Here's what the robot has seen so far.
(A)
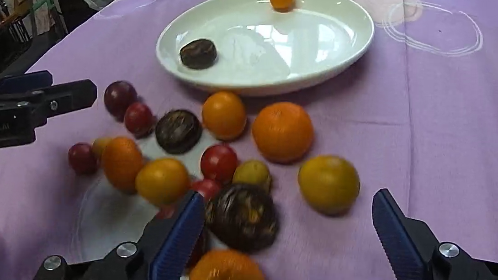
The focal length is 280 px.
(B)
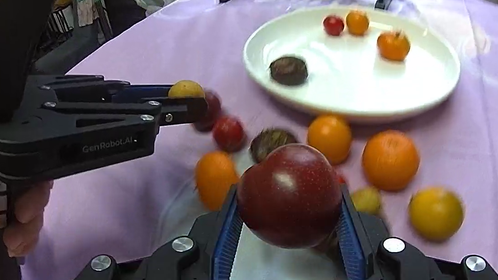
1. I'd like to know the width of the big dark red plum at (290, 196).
around 0.039 meters
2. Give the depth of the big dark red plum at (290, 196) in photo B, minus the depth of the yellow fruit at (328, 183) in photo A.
-0.074 meters
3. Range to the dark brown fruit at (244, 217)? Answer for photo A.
around 0.156 meters
